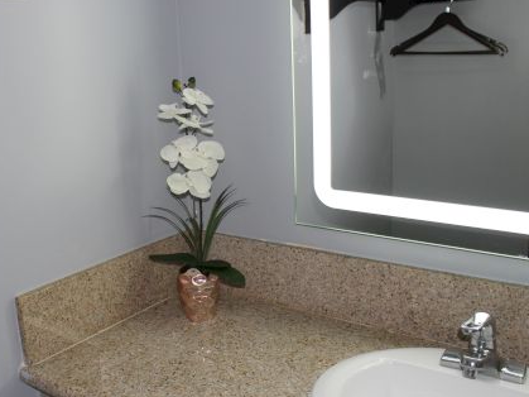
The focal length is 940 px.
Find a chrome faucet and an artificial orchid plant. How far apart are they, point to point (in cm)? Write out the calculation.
Chrome faucet: pixel (482, 353), depth ≈ 156.4 cm
Artificial orchid plant: pixel (196, 183), depth ≈ 184.5 cm
Gap in the image plane ≈ 56.3 cm
Depth gap = 184.5 − 156.4 = 28.1 cm
Straight-line distance = √(gap in the image plane² + depth gap²) = √(56.3² + 28.1²) = 62.9 cm
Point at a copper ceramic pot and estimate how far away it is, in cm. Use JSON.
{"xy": [198, 295], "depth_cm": 185.0}
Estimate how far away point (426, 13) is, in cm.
162.6
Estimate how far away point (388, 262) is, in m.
1.739
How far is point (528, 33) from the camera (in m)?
1.532
